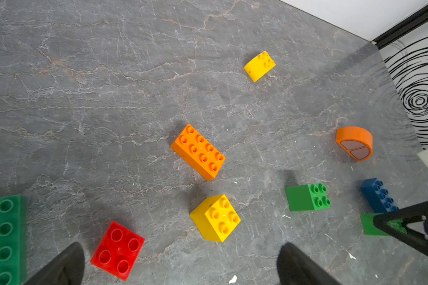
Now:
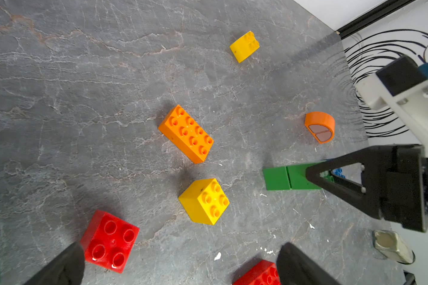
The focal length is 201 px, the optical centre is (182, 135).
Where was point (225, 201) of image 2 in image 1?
[235, 218]
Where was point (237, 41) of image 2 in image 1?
[251, 62]
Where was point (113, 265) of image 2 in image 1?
[118, 272]
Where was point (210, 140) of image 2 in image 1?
[222, 157]
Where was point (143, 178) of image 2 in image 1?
[154, 193]
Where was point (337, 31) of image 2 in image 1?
[373, 41]
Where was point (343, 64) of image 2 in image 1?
[384, 75]
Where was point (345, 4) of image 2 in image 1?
[378, 12]
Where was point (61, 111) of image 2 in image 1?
[85, 133]
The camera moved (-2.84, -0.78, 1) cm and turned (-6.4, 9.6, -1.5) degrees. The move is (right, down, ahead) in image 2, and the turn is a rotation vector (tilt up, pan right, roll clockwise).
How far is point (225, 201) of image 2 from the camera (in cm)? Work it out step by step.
Same point in image 1: (235, 218)
Lens distortion: small, but non-square pixels can throw off triangulation
Estimated depth ≈ 21.4 cm
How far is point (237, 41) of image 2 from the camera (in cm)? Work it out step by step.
Same point in image 1: (251, 62)
Lens distortion: small, but non-square pixels can throw off triangulation
Estimated depth ≈ 33.5 cm
